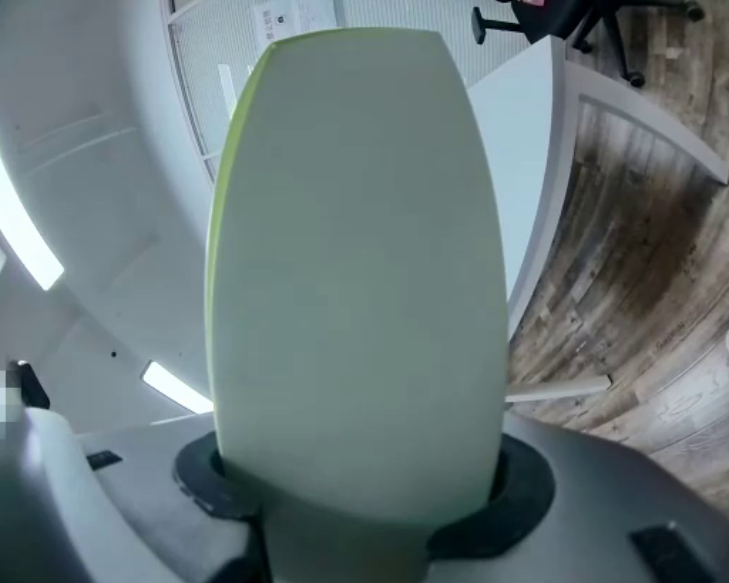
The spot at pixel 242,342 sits 0.07 m from the camera.
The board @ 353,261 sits 0.07 m from the camera.
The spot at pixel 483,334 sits 0.07 m from the camera.
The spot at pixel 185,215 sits 1.52 m from the camera.
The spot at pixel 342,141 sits 0.07 m from the camera.
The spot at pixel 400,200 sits 0.07 m from the camera.
